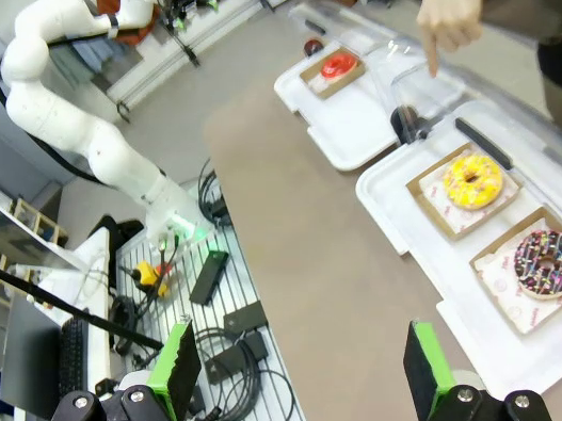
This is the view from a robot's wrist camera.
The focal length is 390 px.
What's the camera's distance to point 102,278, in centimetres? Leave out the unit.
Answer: 114.9
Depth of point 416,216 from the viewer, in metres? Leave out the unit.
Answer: 0.594
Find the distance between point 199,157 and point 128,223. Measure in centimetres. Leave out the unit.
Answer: 90.4
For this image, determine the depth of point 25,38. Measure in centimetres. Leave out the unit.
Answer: 72.8
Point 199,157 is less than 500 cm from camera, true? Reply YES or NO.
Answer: YES.
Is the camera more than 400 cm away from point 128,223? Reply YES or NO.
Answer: NO.
